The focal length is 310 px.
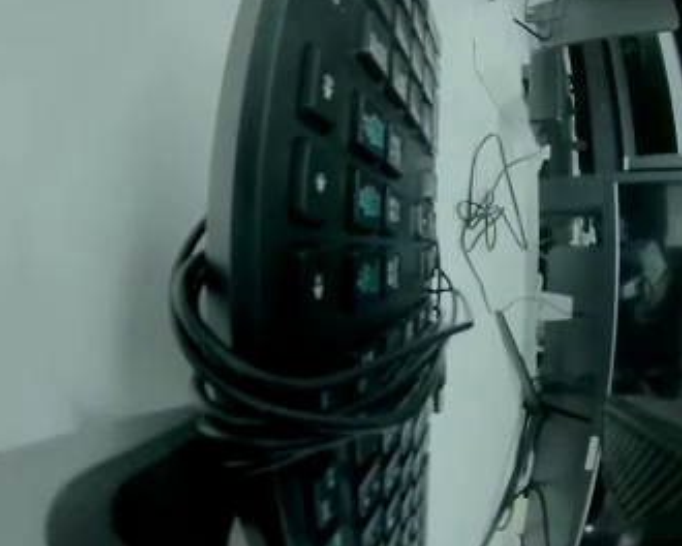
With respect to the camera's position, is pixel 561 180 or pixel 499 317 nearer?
pixel 499 317

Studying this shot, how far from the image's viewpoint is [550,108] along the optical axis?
0.753 feet

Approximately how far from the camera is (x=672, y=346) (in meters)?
0.204

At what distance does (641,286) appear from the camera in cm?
23.0

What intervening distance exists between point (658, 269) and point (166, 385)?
39.8cm

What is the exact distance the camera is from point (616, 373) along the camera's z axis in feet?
0.822

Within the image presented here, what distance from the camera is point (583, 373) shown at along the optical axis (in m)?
0.356

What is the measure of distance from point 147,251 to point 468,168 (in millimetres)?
232

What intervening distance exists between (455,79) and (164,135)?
0.745ft

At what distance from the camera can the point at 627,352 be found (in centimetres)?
24.2

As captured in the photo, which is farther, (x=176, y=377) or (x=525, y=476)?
(x=525, y=476)

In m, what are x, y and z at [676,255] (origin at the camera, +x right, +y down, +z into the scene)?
(0.335, -0.013, 0.200)

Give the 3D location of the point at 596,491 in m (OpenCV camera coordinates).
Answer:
(0.295, 0.286, 0.260)

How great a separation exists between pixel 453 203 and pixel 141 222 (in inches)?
7.75

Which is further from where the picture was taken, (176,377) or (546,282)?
(546,282)

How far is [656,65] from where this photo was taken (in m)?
0.447

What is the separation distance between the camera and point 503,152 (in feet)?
0.981

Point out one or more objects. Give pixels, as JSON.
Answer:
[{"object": "keyboard", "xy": [346, 135]}]
